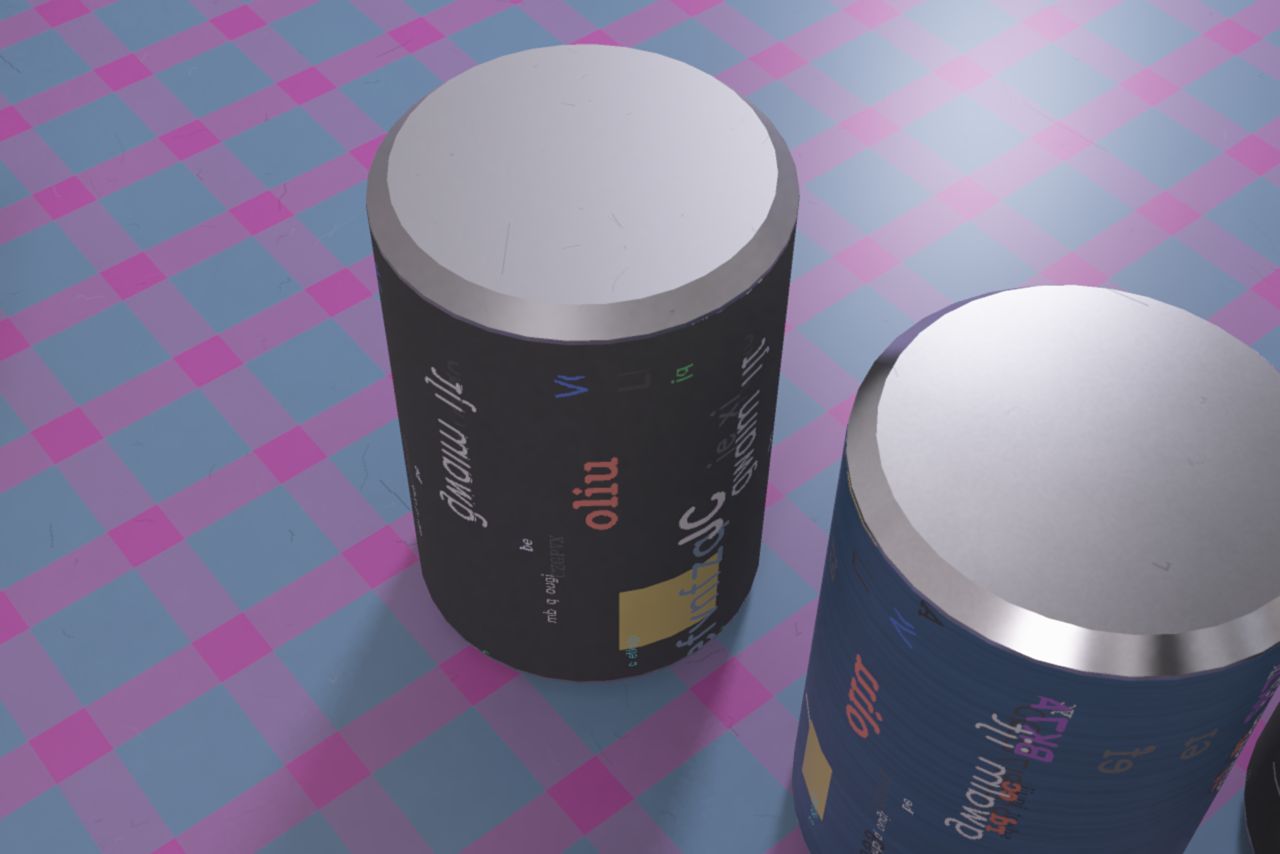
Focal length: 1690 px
(1) i need the depth for the spot at pixel x=870, y=810
Solution: Approximately 28.4 centimeters.
(2) Need depth of the can located at x=585, y=350 from the camera.
Solution: 26.8 centimeters from the camera.
(3) Range to the spot at pixel x=1112, y=462?
Solution: 24.6 centimeters from the camera.
(4) How far away does the spot at pixel x=1103, y=385 sit from the point where this was shot?
Solution: Depth: 25.6 centimeters.
(5) Please report the distance between the lens and the spot at pixel x=908, y=677.
Solution: I'd say 25.1 centimeters.
